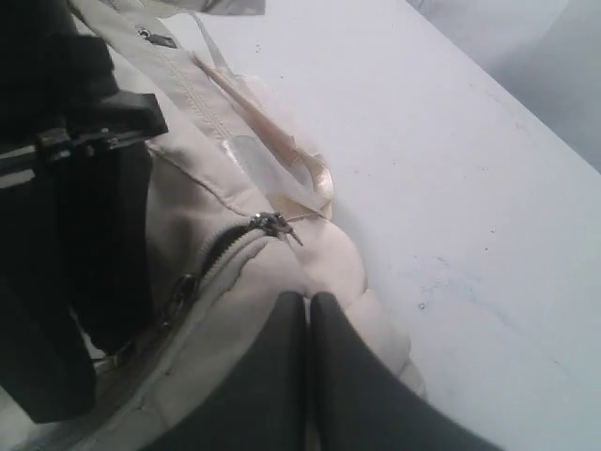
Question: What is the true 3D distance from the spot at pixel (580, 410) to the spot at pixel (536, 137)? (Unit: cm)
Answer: Best guess: 30.6 cm.

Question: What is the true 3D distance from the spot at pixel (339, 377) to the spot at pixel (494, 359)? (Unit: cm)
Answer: Best guess: 36.1 cm.

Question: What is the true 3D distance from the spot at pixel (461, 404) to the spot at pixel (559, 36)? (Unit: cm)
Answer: Best guess: 43.0 cm.

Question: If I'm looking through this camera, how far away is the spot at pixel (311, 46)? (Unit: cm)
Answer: Looks like 54.1 cm.

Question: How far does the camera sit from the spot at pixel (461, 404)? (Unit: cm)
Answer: Depth: 36.2 cm.

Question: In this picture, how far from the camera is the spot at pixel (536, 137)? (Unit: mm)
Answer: Estimated at 554 mm.

